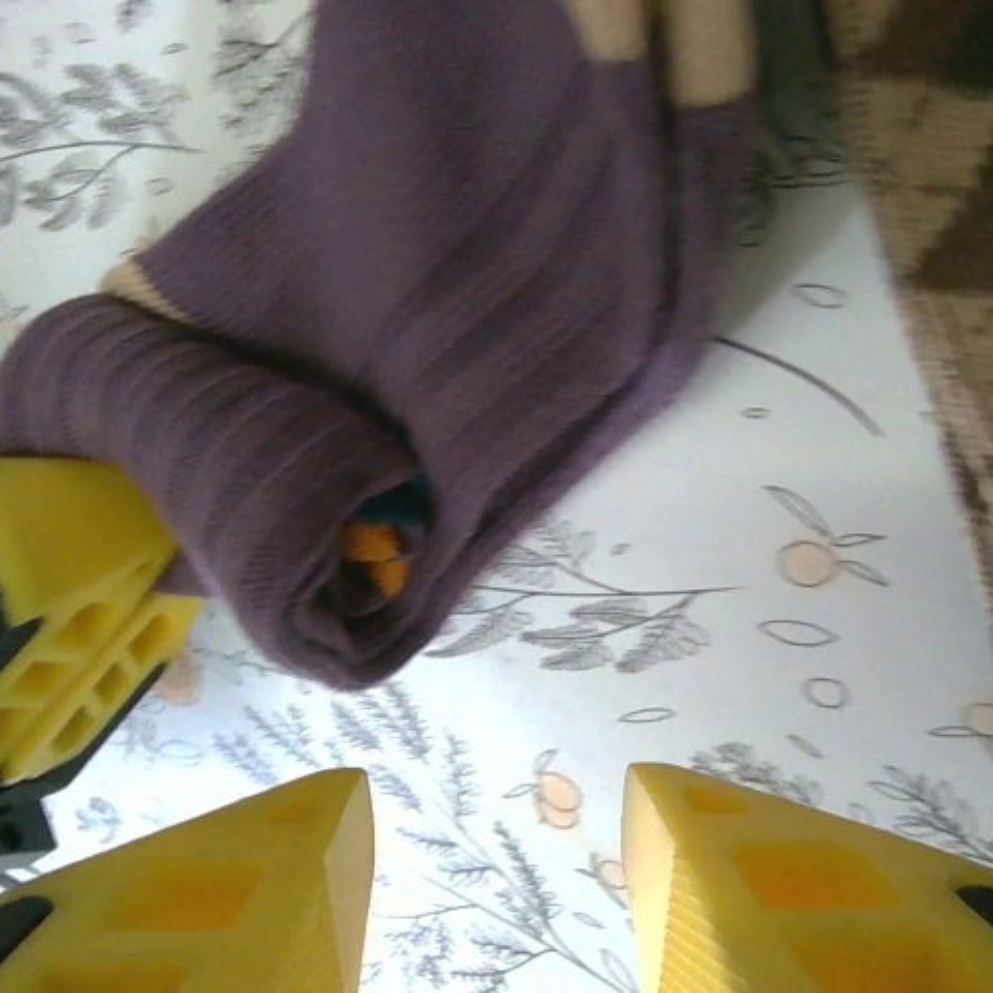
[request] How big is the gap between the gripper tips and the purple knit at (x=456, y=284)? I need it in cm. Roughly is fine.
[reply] About 8 centimetres
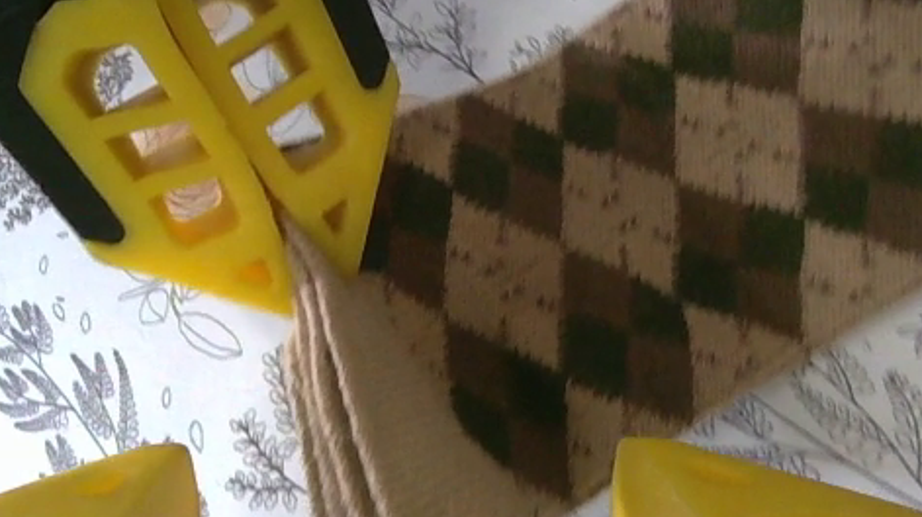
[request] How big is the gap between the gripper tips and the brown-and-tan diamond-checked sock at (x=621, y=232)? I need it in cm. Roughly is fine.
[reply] About 8 centimetres
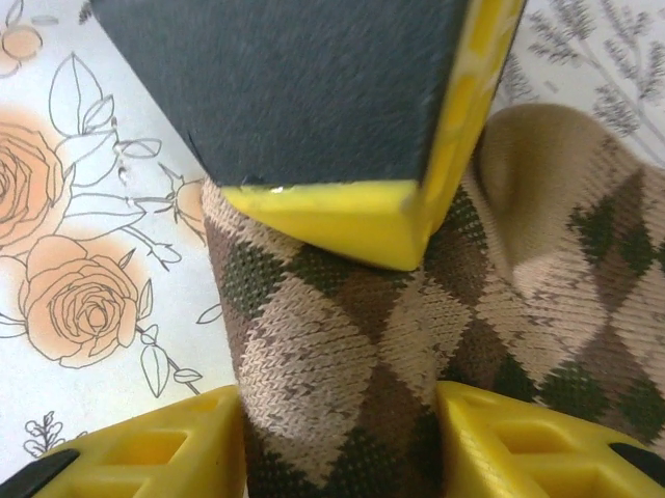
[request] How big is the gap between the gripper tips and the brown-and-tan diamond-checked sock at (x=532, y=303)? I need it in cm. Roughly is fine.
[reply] About 5 centimetres
